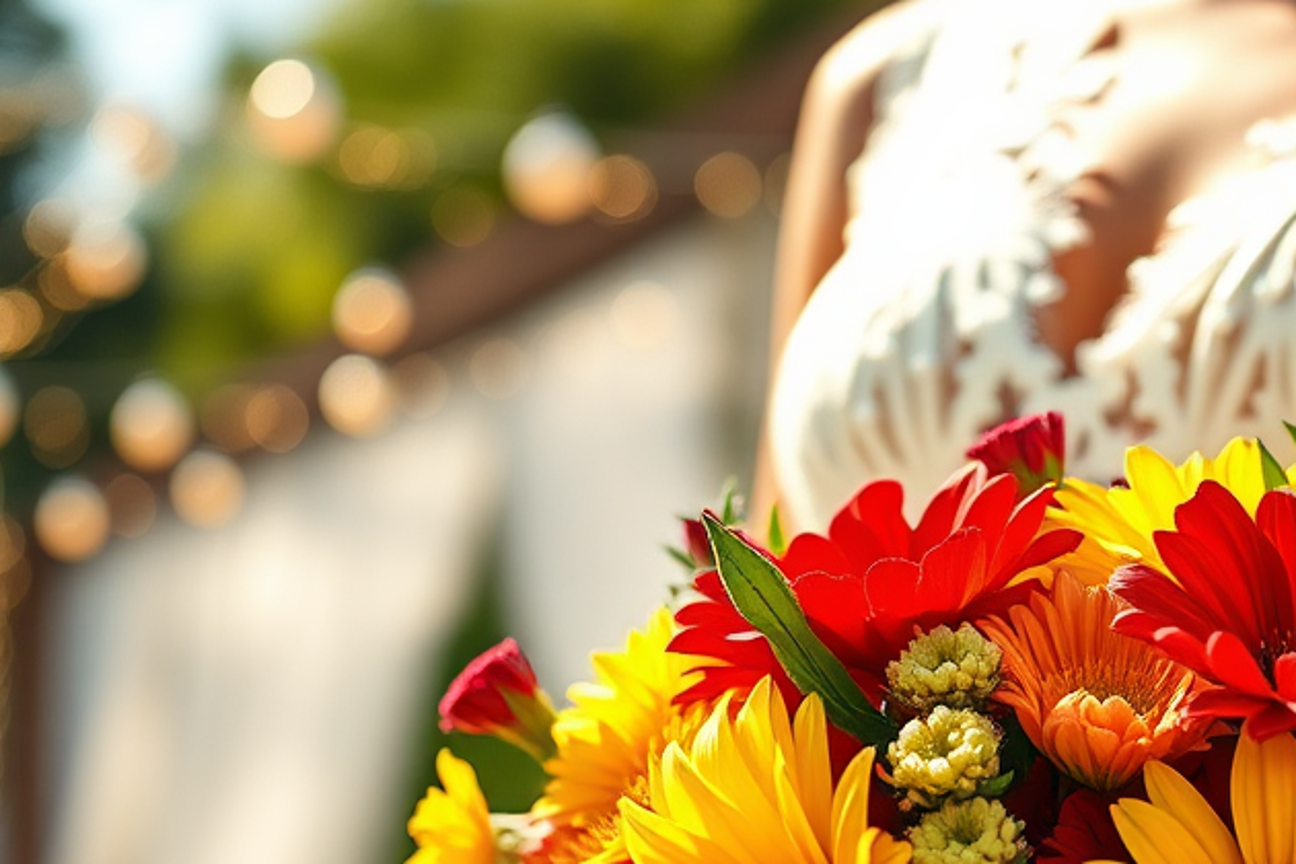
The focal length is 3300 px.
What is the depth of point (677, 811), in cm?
68.8
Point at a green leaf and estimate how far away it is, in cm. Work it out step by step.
Position in the image: (793, 636)
Edge pixels: (706, 517), (879, 747)
Apparent size = sqrt((879 - 706)^2 + (747 - 517)^2) = 288 px
True size ≈ 6.1 cm
Distance from the camera = focal length * true size / apparent size = 3300 * 6.1 / 288 = 69.9 cm
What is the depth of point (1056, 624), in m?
0.704
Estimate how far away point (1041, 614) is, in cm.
70.6
